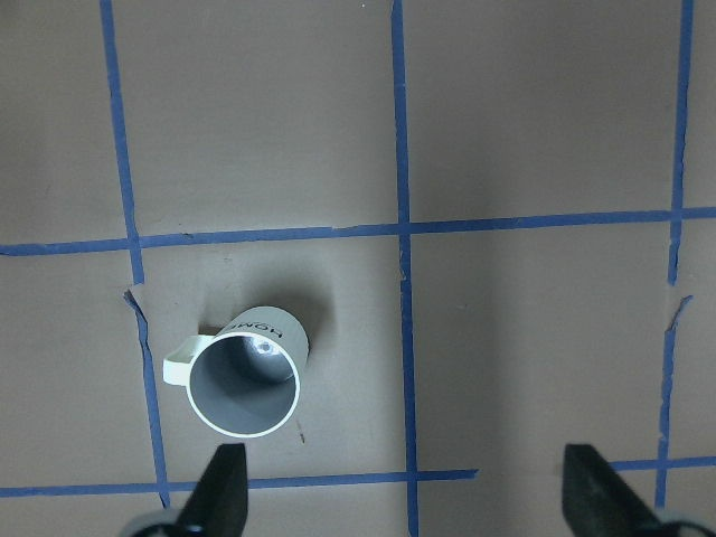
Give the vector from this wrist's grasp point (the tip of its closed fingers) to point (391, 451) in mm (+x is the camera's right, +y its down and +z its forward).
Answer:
(16, 114, 332)

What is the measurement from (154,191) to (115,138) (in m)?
0.055

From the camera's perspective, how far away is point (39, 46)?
43.3cm

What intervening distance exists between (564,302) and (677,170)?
0.148 metres

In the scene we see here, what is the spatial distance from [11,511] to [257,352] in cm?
29.7

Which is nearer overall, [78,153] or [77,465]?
[78,153]

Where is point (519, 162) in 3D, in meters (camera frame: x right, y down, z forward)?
(0.137, -0.093, 0.448)

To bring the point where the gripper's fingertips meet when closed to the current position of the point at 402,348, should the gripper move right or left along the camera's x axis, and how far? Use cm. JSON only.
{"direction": "right", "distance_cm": 2.5}

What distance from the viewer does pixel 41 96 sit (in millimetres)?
440

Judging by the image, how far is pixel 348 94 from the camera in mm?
439

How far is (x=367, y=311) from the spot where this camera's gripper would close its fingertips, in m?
0.311

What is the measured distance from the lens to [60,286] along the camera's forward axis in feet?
1.532

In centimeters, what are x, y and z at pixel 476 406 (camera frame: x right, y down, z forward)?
(10.7, 12.7, 48.5)

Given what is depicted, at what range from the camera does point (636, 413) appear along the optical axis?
1.592ft

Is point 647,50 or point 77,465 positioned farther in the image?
point 77,465

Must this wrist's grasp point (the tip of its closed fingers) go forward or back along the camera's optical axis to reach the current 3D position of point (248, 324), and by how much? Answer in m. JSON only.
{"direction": "forward", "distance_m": 0.238}

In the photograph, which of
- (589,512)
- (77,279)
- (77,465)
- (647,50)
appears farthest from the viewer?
(77,465)

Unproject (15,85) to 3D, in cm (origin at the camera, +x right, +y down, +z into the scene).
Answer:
(-29.4, -15.7, 43.8)

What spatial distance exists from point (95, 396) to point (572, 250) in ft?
1.498

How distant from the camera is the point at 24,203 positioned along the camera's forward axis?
45.5 centimetres

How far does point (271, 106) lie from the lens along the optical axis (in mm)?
441

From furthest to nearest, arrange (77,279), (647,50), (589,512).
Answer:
(77,279)
(647,50)
(589,512)

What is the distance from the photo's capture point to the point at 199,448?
1.618 ft

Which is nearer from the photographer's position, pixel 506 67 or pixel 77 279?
pixel 506 67

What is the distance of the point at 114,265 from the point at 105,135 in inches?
4.44

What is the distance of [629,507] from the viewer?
11.2 centimetres

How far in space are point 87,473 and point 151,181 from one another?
0.288 meters
